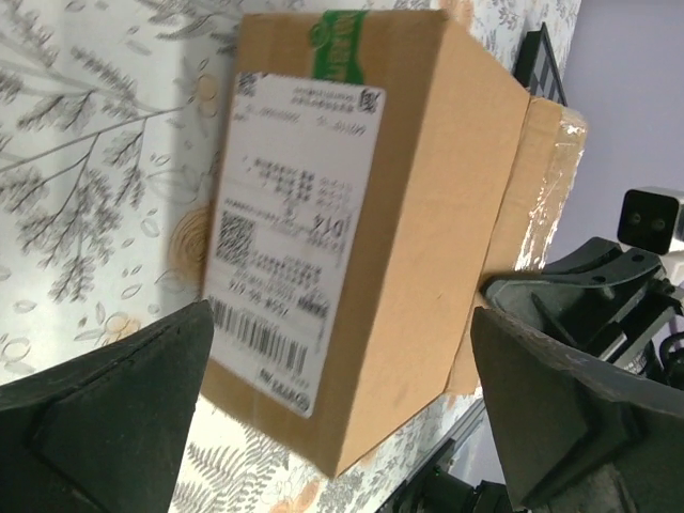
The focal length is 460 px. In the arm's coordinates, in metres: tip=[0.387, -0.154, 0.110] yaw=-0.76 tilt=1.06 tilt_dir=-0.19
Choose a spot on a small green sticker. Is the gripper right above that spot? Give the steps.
Small green sticker: pixel (335, 34)
Where the gripper would land: (156, 257)
Error right in the image ≈ 0.042 m
Error up in the image ≈ 0.088 m
Image right, in the arm's axes = (cos(yaw), sin(yaw)) = (cos(-0.76), sin(-0.76)) = (0.725, -0.689)
Image up, in the arm's axes = (-sin(yaw), cos(yaw)) = (0.689, 0.725)
Move = error right · image right + error up · image up = 0.042 · (0.725, -0.689) + 0.088 · (0.689, 0.725) = (0.091, 0.035) m
Goal = tip + move = (0.387, -0.154) + (0.091, 0.035) = (0.478, -0.119) m
Length of the move = √(0.091² + 0.035²) = 0.097 m
Lined up (within 0.02 m)? 0.097 ≥ 0.02, so no
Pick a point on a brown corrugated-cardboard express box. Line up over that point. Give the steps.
Brown corrugated-cardboard express box: pixel (454, 100)
Where the gripper would land: (156, 257)
Error right in the image ≈ 0.059 m
Error up in the image ≈ 0.066 m
Image right, in the arm's axes = (cos(yaw), sin(yaw)) = (cos(-0.76), sin(-0.76)) = (0.725, -0.689)
Image up, in the arm's axes = (-sin(yaw), cos(yaw)) = (0.689, 0.725)
Move = error right · image right + error up · image up = 0.059 · (0.725, -0.689) + 0.066 · (0.689, 0.725) = (0.088, 0.007) m
Goal = tip + move = (0.387, -0.154) + (0.088, 0.007) = (0.475, -0.147) m
Length of the move = √(0.088² + 0.007²) = 0.088 m
Lined up to begin with (within 0.02 m)? 0.088 ≥ 0.02, so no
